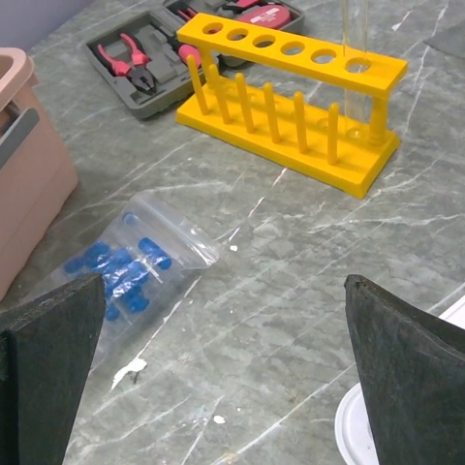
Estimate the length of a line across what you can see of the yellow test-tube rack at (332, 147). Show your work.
Physical span ≈ 11.6 cm
Edges: (271, 160), (301, 36)
Apparent span = √((301 - 271)² + (160 - 36)²) = 128 px
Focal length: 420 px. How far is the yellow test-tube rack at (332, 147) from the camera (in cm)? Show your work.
Depth = focal length · physical span / apparent span = 420 · 11.6 / 128 = 38.1 cm
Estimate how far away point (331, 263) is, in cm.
34.9
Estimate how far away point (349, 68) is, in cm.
35.2
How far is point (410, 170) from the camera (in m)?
0.386
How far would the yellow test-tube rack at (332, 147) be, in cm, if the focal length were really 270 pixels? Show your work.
Depth = focal length · physical span / apparent span = 270 · 11.6 / 128 = 24.5 cm
